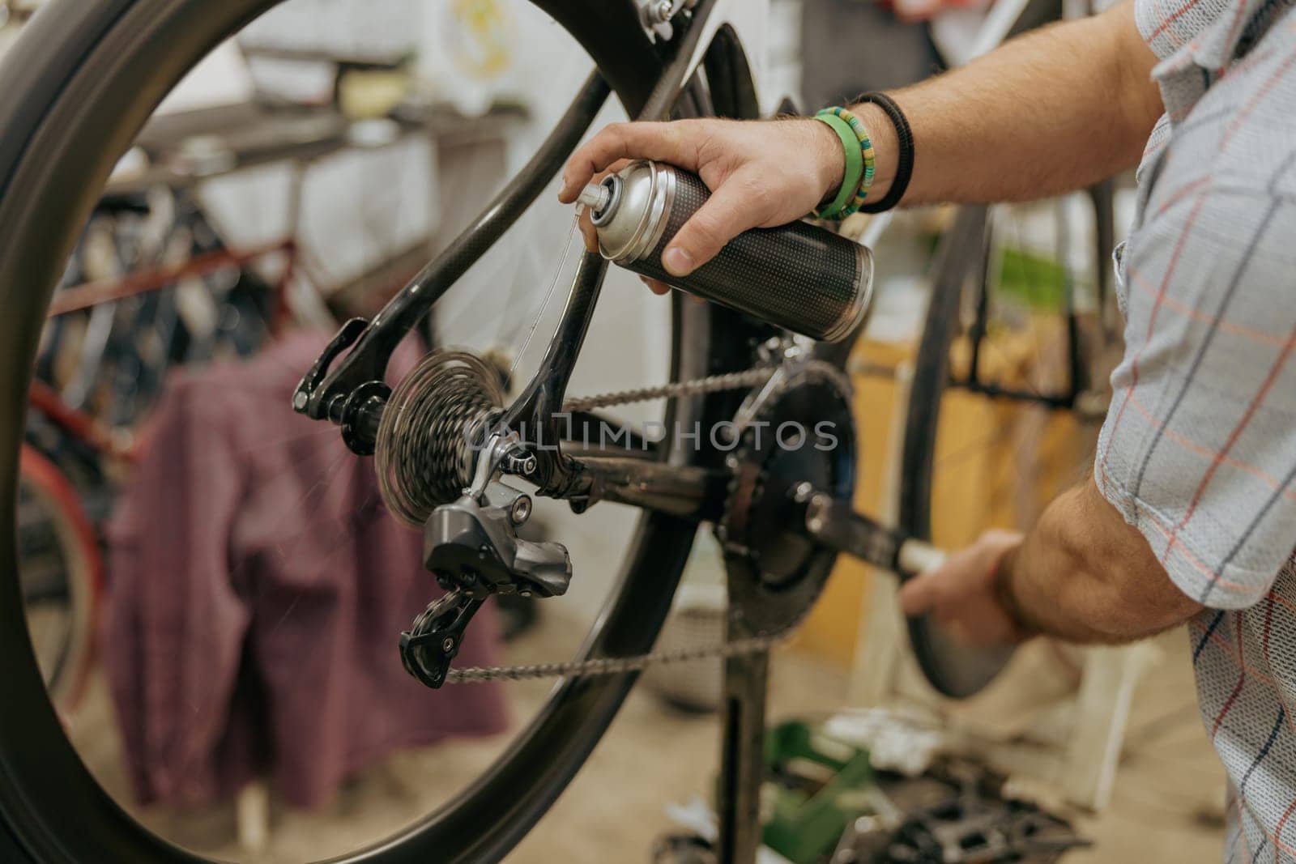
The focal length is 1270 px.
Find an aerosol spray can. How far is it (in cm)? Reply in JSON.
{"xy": [745, 267], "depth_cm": 77.8}
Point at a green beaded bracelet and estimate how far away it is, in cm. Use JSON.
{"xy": [863, 155], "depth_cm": 83.5}
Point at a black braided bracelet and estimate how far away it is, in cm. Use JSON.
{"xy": [901, 157], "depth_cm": 87.9}
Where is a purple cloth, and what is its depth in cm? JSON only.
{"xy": [266, 602], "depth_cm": 161.1}
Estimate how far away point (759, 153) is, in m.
0.772
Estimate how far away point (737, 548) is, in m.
1.005
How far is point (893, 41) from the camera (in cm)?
224.9
